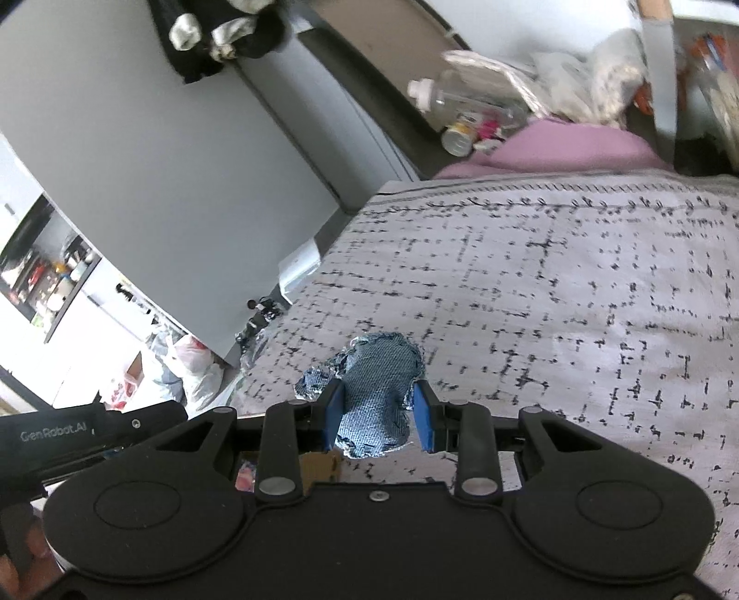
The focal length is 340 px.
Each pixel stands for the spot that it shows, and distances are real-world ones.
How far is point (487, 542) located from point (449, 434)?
0.164 feet

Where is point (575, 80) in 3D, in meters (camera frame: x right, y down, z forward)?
(0.338, -0.386, 0.429)

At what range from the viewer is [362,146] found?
1.24 m

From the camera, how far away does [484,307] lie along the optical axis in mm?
333

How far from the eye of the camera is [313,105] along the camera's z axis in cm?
116.0

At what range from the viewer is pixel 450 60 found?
467mm

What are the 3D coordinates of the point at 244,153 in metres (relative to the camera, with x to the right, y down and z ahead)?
(-0.561, -0.628, 1.263)

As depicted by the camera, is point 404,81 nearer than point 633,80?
No

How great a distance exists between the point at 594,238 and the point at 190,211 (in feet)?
4.29

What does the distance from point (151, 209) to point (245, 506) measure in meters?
1.34

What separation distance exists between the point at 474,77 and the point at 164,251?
116.6 cm

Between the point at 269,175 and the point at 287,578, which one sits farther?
the point at 269,175

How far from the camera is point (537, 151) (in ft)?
1.44

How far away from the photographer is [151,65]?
853mm

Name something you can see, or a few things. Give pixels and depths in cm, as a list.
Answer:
- bedspread (577, 299): 27.7 cm

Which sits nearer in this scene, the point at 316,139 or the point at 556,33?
the point at 556,33

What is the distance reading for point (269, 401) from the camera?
41.5 cm

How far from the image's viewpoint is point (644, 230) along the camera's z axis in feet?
0.86
